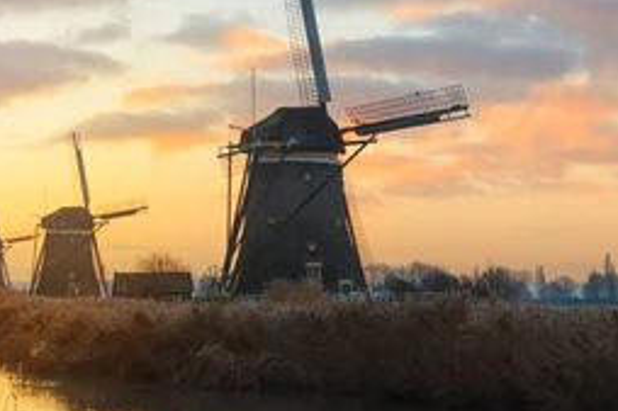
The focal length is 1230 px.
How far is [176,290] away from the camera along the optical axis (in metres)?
68.3

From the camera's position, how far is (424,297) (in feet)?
92.3

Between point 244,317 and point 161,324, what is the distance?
2.64 metres

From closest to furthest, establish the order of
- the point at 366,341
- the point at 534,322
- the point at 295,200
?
the point at 534,322 < the point at 366,341 < the point at 295,200

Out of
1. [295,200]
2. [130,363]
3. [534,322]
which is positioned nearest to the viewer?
[534,322]

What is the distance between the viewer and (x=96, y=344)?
35.4 metres

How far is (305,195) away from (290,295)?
5655mm

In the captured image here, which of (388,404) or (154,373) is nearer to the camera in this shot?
(388,404)

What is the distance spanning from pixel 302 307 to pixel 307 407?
688 cm

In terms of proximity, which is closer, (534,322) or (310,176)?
(534,322)

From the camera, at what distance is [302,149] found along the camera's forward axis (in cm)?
4612

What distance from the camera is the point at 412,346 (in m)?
26.8

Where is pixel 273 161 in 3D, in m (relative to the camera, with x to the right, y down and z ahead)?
(-1.30, -1.61, 46.22)

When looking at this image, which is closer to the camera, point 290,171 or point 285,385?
point 285,385

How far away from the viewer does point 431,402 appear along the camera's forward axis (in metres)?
26.2

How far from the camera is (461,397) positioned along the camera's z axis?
25.3m

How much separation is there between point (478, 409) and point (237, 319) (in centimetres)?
987

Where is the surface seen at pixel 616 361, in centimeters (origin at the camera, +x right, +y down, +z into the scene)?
(545, 275, 2152)

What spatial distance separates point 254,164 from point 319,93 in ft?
13.0

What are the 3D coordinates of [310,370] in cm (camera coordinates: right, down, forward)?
(3, 404, 2992)

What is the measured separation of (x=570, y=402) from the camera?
22.0m

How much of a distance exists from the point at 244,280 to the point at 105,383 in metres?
14.7

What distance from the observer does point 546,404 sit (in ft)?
73.8
